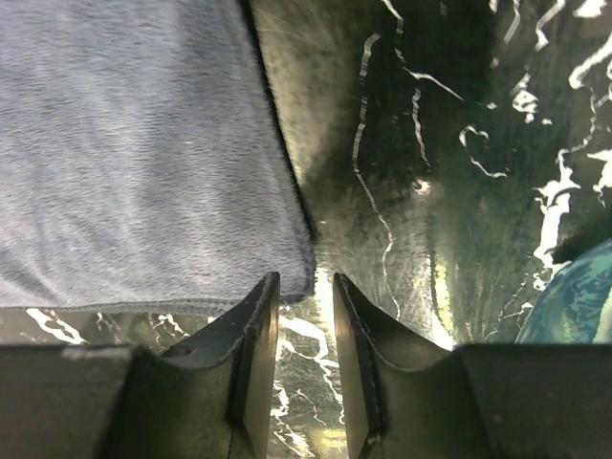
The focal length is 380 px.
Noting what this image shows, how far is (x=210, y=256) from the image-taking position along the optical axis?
0.581 feet

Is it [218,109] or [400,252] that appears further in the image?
[400,252]

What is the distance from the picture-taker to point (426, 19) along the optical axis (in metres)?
0.104

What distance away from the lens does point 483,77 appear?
0.361 feet

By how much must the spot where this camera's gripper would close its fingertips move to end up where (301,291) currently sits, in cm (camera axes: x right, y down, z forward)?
(-0.2, 0.8, 3.2)

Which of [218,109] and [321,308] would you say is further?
[321,308]

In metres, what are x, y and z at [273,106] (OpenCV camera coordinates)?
(-0.013, -0.043, 0.127)

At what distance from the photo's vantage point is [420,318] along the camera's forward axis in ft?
0.588

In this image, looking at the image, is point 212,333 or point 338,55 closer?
point 212,333

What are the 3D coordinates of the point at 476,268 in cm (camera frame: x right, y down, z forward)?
(6.9, 1.4, 15.4)

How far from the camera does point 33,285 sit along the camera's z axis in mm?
212

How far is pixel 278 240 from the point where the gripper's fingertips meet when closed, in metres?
0.025

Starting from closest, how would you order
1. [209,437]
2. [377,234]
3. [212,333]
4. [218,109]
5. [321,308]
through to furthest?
1. [209,437]
2. [212,333]
3. [218,109]
4. [377,234]
5. [321,308]

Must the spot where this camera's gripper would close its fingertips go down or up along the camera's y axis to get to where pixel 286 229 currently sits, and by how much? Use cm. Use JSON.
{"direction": "up", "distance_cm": 2.1}

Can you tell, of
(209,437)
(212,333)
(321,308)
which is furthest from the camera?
(321,308)

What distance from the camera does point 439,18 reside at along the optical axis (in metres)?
0.103

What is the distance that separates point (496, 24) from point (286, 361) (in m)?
0.192

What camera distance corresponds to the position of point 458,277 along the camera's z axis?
0.522ft

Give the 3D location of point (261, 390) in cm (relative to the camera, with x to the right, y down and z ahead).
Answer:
(-1.2, 3.9, 9.2)

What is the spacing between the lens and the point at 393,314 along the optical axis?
18.1cm

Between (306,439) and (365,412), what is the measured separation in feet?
0.840

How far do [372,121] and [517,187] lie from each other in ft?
0.184

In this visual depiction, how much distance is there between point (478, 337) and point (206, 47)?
0.557 ft

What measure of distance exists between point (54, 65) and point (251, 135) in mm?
71

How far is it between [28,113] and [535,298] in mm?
217

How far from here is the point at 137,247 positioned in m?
0.178

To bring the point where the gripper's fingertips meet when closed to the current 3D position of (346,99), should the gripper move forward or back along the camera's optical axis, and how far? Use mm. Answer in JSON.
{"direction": "back", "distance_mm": 28}
